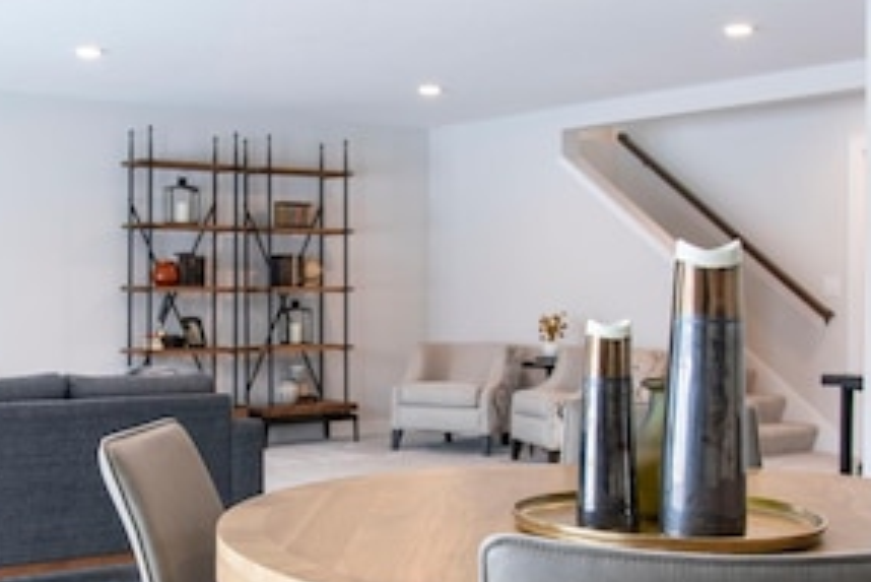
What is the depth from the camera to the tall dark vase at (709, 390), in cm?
166.9
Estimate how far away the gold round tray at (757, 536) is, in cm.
186.0
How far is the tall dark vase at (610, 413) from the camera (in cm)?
181.3
